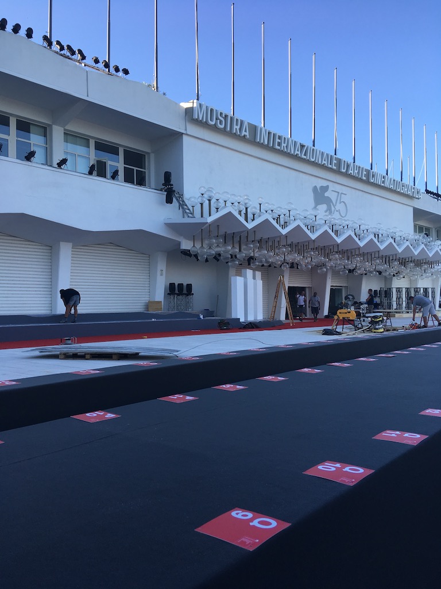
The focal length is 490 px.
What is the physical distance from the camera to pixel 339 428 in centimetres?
450

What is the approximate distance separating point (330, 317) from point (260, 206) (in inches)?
427

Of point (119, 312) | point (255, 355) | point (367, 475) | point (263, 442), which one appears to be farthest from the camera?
point (119, 312)

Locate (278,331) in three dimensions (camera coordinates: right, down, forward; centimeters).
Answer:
(208, 131, 1762)

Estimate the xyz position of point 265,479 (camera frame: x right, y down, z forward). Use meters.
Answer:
(0.29, 1.20, 3.18)

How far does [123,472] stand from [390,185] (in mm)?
32976

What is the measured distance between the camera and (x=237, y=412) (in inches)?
208

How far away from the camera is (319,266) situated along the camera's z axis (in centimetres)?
2728

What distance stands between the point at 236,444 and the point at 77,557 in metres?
2.03

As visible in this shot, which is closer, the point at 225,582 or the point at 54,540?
the point at 225,582

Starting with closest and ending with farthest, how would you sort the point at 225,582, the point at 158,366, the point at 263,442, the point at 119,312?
the point at 225,582
the point at 263,442
the point at 158,366
the point at 119,312

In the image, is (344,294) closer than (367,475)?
No

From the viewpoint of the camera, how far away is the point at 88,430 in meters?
4.57

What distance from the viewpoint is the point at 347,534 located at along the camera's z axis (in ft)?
7.80

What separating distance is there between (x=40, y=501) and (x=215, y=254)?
18529mm

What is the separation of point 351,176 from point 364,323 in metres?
13.8

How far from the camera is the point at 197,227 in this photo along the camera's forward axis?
1972 centimetres

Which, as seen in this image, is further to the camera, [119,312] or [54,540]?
[119,312]

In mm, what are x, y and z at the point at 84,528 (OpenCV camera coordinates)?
(-689, 1185, 2482)

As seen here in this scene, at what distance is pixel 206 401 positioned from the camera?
5.92 metres

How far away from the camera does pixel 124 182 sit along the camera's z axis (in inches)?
748

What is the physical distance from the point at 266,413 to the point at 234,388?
1.67m

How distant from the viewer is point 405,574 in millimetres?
2141
